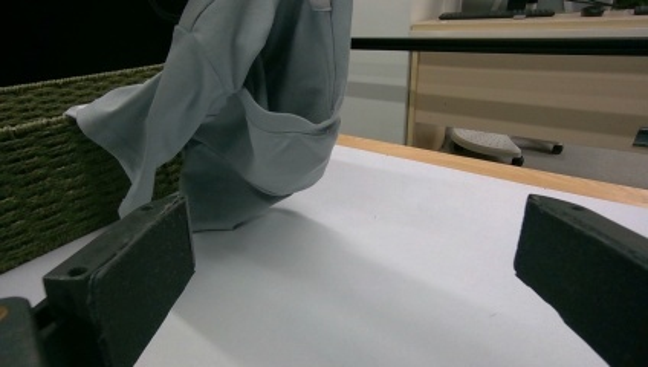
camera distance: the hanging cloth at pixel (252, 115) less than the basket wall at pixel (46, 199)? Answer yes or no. yes
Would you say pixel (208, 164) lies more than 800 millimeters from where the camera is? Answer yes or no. no
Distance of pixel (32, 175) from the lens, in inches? Estimated at 11.7 inches.
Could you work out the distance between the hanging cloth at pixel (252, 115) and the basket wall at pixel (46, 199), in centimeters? My estimate is 23.3 centimeters.
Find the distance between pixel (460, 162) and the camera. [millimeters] Looks like 492 millimeters.
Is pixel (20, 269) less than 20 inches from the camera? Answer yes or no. yes
